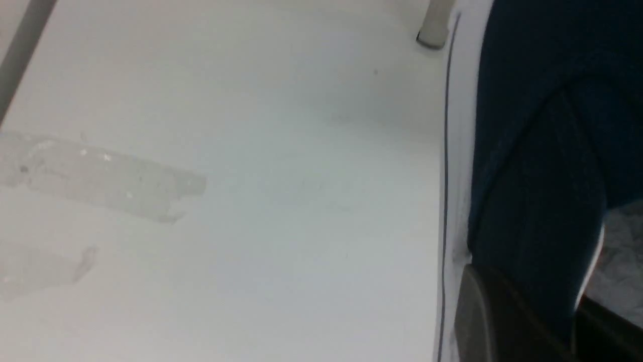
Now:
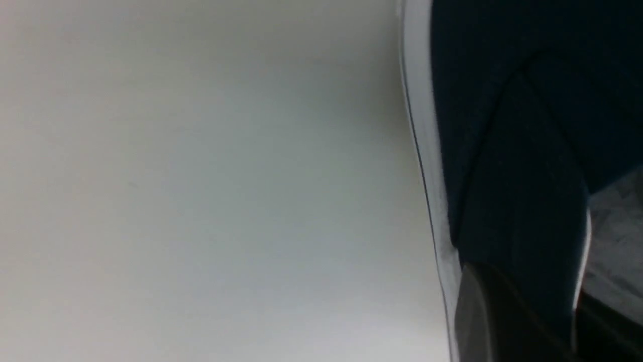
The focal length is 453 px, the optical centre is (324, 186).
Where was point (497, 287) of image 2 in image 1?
on the gripper
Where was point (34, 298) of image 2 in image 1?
[302, 330]
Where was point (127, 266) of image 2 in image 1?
[347, 322]
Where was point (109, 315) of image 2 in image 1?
[334, 346]
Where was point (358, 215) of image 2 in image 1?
hidden
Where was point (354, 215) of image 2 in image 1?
hidden
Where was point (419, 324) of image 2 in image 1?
out of view
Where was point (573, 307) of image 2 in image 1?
on the gripper
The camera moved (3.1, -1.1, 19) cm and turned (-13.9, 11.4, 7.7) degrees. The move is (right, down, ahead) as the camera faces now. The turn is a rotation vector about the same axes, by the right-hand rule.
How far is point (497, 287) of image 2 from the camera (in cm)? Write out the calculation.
Same point in image 1: it moves with the camera, so can't triangulate
Estimated depth ≈ 10.2 cm
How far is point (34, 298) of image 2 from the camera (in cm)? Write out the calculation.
Same point in image 1: (302, 330)
Lens distortion: small
Corrected for the turn = (302, 330) rotated by (13.9, -11.4, -7.7) degrees = (225, 225)
Shift in x = 225 - 34 = 191 px
Pixels from centre = 225 - 324 = -99 px
Depth = (focal length * move right - pixels from centre * move ahead) / shift = (453 * 3.1 - (-99) * 19) / 191 = (1404.3 - (-1881)) / 191 = 3285.3 / 191 = 17.2 cm
